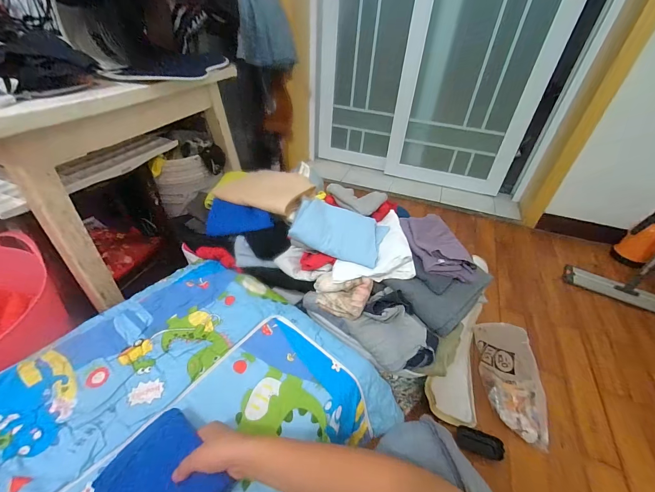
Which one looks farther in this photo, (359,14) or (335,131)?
(335,131)

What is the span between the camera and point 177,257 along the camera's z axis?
103.2 cm

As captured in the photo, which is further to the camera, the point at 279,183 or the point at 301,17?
the point at 301,17

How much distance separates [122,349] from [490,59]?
1770 mm

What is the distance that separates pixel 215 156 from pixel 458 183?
1.330 meters

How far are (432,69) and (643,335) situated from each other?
1417mm

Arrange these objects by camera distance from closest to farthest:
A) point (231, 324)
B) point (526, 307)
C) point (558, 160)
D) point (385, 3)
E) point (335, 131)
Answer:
point (231, 324), point (526, 307), point (558, 160), point (385, 3), point (335, 131)

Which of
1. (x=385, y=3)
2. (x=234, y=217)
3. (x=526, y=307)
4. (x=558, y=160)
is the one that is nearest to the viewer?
(x=234, y=217)

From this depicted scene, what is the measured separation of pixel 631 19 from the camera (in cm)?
101.2

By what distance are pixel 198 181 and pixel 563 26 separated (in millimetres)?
1592

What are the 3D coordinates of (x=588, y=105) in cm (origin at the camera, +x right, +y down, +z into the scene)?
(101.8, -54.8, 115.0)

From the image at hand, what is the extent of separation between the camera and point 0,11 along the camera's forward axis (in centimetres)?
68.5

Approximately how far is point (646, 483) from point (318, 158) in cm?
187.9

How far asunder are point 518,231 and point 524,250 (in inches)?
6.67

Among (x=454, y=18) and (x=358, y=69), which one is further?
(x=358, y=69)

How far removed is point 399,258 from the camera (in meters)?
0.651

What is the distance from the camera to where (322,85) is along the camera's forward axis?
5.575ft

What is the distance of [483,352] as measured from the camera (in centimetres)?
85.6

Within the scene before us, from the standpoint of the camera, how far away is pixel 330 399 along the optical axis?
0.522 m

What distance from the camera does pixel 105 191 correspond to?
38.22 inches

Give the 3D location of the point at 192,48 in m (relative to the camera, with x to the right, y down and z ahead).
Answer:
(-0.477, -0.695, 1.039)

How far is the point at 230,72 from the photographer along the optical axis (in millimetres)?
930

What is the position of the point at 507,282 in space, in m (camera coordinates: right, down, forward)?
(0.723, 0.148, 1.184)
